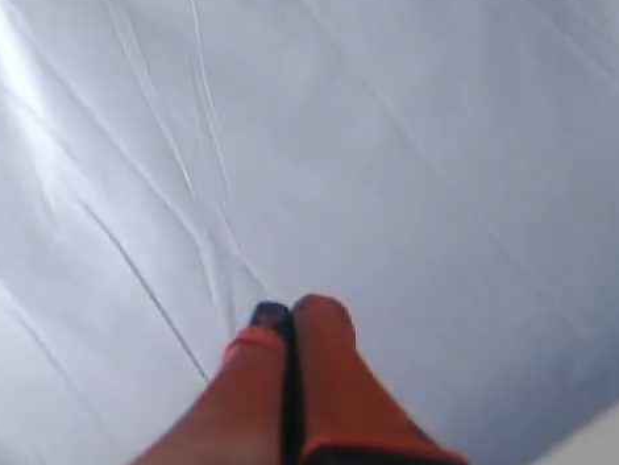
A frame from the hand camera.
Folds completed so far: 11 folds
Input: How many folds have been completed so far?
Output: So far, 11 folds have been completed.
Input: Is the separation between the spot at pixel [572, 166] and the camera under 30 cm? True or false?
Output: false
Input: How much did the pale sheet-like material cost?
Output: Can't tell from the photo.
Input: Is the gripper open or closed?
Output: Closed, or very nearly so.
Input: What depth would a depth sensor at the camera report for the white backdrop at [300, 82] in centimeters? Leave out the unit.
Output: 74.3
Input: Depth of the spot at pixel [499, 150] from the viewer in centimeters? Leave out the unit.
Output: 72.5
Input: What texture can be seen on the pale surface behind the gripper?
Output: It has creases and wrinkles running across it.
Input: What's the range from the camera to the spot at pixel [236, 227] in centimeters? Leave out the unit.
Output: 80.1
